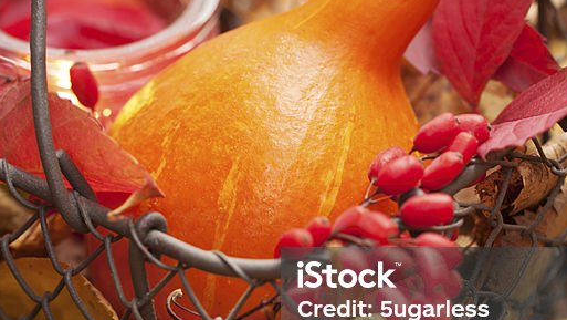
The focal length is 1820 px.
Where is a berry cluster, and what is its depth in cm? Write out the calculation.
Location: (406, 189)
Edge pixels: (274, 255), (487, 128)
Size in the image = √((487 − 274)² + (255 − 128)²) = 248 px
Real size ≈ 6.8 cm
Distance from the camera = focal length × real size / size in the image = 1820 × 6.8 / 248 = 49.9 cm
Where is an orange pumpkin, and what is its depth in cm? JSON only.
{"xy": [302, 97], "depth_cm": 54.8}
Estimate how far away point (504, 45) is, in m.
0.57
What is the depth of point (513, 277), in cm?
55.1
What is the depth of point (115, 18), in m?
0.66
